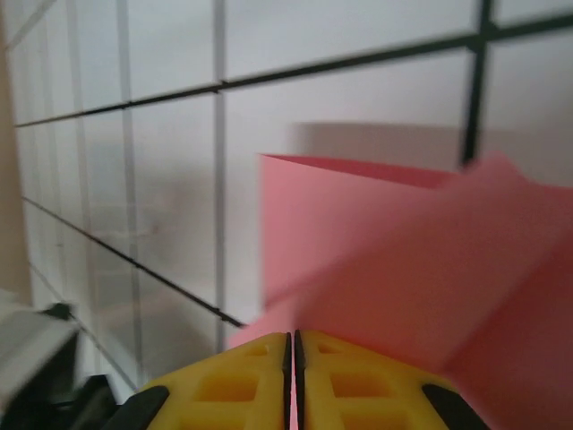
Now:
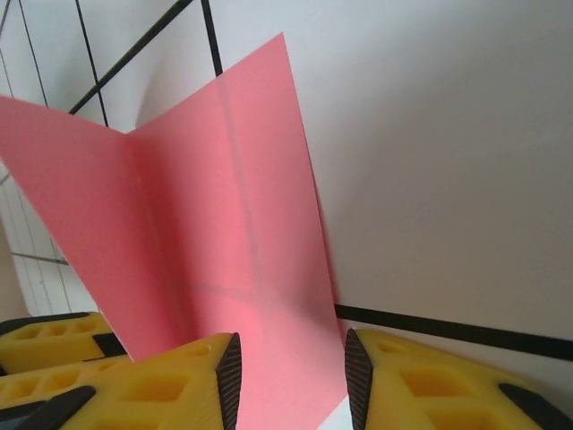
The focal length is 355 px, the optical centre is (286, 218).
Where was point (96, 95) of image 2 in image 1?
[213, 95]
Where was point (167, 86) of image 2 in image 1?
[354, 137]
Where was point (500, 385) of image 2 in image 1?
on the gripper
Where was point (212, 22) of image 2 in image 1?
[484, 96]
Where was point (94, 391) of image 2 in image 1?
on the gripper
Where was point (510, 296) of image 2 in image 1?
out of view
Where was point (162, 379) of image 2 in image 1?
on the gripper
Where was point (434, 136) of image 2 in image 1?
out of view
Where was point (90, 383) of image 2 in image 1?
on the gripper
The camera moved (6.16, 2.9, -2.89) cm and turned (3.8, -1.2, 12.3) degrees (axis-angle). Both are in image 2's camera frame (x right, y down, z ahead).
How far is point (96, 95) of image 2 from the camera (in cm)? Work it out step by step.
Match in image 1: (213, 95)
Lens distortion: small
Corrected for the turn = (213, 95) rotated by (-3.8, 1.2, -12.3) degrees = (201, 138)
Shift in x = 201 - 96 = 105 px
Pixels from centre = 201 - 286 = -85 px
Depth = (focal length * move right - pixels from centre * move ahead) / shift = (355 * 6.16 - (-85) * (-2.89)) / 105 = (2186.8 - 245.65) / 105 = 1941.15 / 105 = 18.5 cm
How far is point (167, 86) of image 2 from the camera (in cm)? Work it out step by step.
Match in image 1: (354, 137)
Lens distortion: small
Corrected for the turn = (354, 137) rotated by (-3.8, 1.2, -12.3) degrees = (345, 148)
Shift in x = 345 - 167 = 178 px
Pixels from centre = 345 - 286 = 59 px
Depth = (focal length * move right - pixels from centre * move ahead) / shift = (355 * 6.16 - 59 * (-2.89)) / 178 = (2186.8 - (-170.51)) / 178 = 2357.31 / 178 = 13.2 cm
